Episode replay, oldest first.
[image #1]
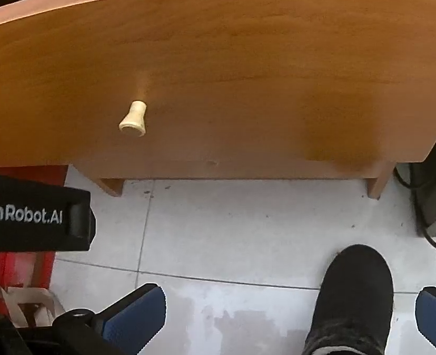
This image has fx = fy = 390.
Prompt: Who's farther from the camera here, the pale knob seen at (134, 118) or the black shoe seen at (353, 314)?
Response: The black shoe.

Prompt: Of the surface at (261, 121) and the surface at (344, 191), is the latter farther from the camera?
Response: Yes.

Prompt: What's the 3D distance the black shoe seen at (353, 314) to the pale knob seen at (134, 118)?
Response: 33.0 cm.

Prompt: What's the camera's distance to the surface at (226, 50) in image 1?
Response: 17.2 cm.

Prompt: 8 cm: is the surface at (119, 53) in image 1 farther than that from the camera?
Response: Yes.

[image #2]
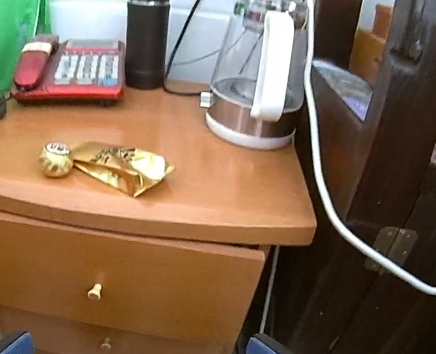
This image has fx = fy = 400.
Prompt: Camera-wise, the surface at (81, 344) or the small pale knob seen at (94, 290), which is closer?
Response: The small pale knob seen at (94, 290).

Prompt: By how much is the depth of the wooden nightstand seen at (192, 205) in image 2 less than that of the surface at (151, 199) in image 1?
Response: 16.9 cm.

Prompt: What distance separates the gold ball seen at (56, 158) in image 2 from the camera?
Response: 40.5 cm.

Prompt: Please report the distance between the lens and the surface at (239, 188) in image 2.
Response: 46.5 cm.

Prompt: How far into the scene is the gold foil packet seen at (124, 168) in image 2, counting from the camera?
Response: 41.8 cm.

